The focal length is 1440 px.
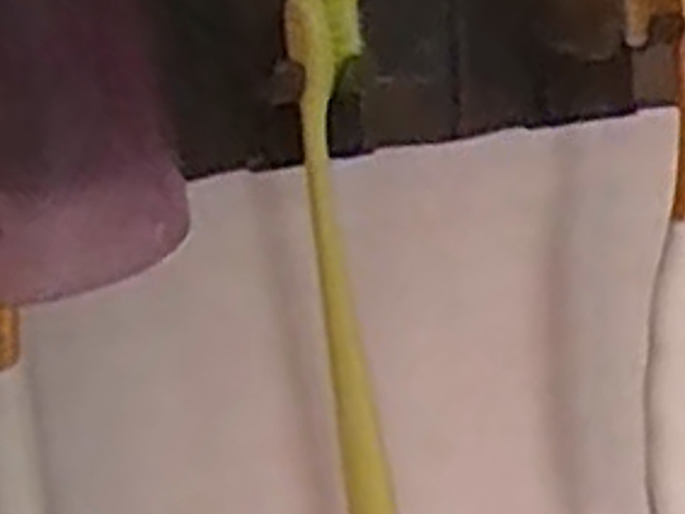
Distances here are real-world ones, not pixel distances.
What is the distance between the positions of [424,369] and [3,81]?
0.213m

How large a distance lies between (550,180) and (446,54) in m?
0.090

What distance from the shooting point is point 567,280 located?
0.454m

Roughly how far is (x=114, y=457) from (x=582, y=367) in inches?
6.11

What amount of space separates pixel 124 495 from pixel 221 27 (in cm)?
15.7

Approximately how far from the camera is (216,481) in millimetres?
434

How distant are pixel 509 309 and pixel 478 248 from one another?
26 mm

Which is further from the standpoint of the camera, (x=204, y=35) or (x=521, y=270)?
(x=521, y=270)

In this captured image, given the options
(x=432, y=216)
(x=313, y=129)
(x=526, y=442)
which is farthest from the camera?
(x=526, y=442)

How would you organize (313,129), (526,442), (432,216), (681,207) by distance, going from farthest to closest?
(526,442)
(432,216)
(681,207)
(313,129)

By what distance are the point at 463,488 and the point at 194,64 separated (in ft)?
0.664

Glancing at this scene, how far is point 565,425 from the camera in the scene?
474mm

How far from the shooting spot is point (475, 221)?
432 mm

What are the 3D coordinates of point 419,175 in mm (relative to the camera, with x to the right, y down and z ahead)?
(22, -23, 412)

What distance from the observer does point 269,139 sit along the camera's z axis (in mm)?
351

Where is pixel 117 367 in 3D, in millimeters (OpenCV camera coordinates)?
(-62, 30, 396)

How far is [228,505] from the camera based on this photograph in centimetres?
43.9

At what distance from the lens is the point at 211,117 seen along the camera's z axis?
33.0cm

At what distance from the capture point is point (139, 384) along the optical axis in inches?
15.87

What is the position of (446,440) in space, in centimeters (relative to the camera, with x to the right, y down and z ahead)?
(3.3, 5.8, 45.8)

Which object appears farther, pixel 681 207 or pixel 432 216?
pixel 432 216

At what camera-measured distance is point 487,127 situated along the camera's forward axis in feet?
1.221

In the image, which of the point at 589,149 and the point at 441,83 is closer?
the point at 441,83
